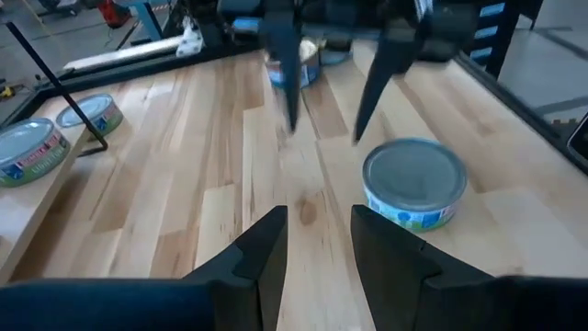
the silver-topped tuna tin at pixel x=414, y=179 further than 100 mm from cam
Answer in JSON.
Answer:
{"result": true}
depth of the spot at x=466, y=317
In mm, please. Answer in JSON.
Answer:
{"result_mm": 46}
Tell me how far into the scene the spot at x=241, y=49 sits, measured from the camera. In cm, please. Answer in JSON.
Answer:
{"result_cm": 58}
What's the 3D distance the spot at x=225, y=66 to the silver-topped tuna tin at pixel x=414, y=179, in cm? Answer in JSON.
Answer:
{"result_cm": 43}
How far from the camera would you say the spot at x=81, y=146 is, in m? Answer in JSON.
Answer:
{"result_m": 0.38}
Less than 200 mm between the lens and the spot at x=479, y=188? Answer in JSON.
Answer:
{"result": false}
